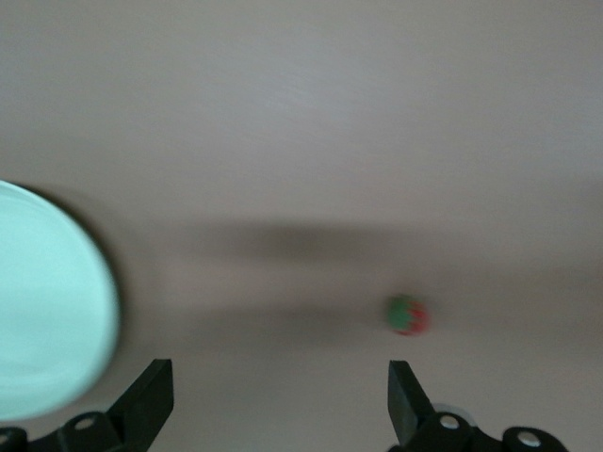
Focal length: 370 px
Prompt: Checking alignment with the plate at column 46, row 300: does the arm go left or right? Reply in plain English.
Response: To bring the tool in line with the plate at column 46, row 300, nudge it left.

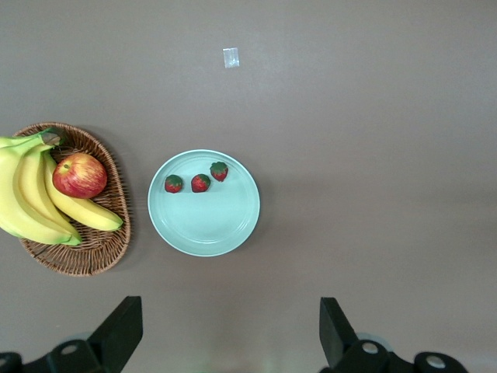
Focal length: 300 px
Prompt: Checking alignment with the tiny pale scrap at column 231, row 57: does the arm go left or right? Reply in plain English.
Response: To bring the tool in line with the tiny pale scrap at column 231, row 57, nudge it left.

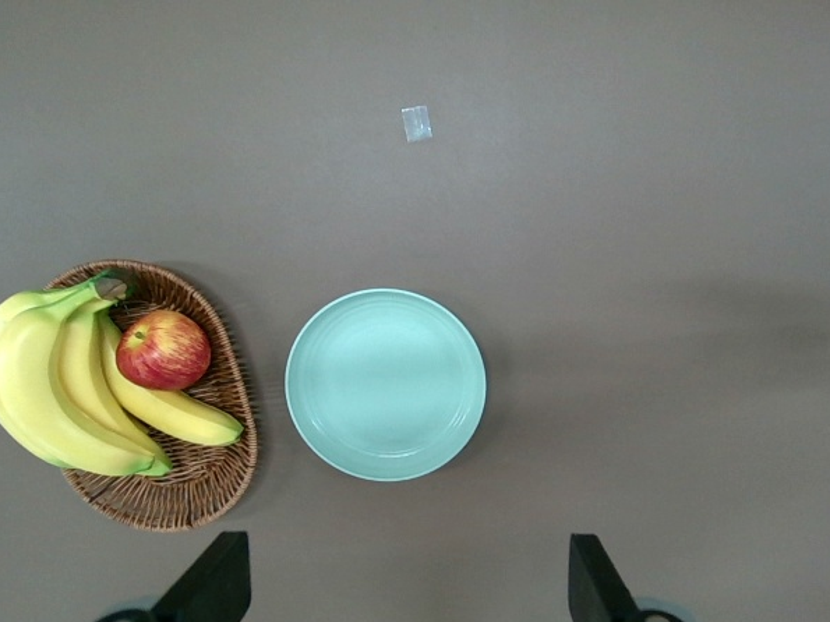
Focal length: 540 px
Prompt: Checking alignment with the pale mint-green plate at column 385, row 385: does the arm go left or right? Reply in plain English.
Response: To bring the tool in line with the pale mint-green plate at column 385, row 385, nudge it left.

